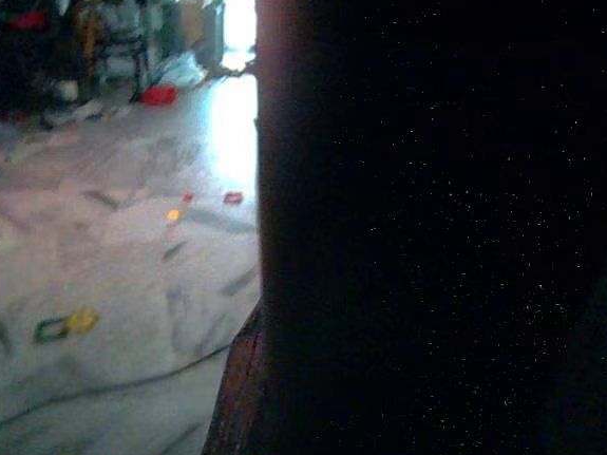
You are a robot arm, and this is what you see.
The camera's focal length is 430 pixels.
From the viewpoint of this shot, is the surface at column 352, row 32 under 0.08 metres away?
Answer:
Yes.
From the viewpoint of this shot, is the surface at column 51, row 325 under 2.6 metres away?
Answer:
Yes.
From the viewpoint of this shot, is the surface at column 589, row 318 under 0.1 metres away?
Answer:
Yes.
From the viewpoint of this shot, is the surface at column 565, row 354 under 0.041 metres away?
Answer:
No.
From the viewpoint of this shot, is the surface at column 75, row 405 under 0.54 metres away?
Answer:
No.
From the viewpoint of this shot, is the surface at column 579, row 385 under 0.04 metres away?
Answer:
No.
